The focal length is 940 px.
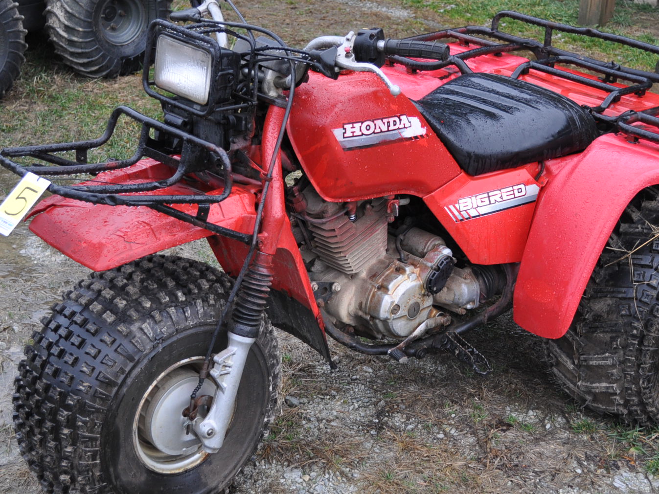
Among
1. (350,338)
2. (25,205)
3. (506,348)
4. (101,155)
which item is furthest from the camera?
(101,155)

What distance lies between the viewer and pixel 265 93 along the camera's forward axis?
2.66m

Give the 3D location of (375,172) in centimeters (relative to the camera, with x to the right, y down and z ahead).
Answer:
(14, -22, 281)

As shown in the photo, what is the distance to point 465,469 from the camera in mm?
3133

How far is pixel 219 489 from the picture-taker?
9.46 feet

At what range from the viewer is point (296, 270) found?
282 cm

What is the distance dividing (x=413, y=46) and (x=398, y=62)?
4.15 feet

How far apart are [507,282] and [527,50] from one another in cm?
121

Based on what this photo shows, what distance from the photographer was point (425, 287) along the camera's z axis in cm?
312

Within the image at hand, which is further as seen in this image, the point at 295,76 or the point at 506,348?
the point at 506,348

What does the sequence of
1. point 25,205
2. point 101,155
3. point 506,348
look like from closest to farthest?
point 25,205 → point 506,348 → point 101,155

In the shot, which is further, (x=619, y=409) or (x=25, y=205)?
(x=619, y=409)

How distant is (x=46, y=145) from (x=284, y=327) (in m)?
0.99

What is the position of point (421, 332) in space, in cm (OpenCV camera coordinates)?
(32, 29, 319)

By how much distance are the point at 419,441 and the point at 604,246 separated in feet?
3.07

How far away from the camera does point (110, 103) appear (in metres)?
6.43

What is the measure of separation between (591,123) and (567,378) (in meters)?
0.91

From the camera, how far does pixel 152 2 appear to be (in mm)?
7269

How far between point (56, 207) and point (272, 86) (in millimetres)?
704

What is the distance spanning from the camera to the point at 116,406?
253cm

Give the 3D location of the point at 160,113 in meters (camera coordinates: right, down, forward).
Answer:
(-1.11, -0.88, 6.23)

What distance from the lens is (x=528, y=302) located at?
10.1ft

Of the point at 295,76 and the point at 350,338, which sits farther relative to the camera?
the point at 350,338
